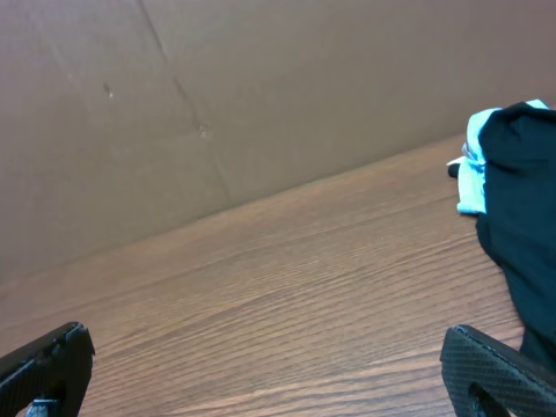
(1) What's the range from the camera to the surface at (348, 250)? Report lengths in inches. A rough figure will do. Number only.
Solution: 17
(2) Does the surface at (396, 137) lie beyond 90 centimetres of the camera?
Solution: no
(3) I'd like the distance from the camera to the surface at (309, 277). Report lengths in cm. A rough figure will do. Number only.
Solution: 41
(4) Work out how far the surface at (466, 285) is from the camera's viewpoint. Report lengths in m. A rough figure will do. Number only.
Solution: 0.33
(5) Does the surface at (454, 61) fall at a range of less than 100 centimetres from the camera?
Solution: yes
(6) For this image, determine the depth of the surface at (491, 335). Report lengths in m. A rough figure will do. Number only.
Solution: 0.28
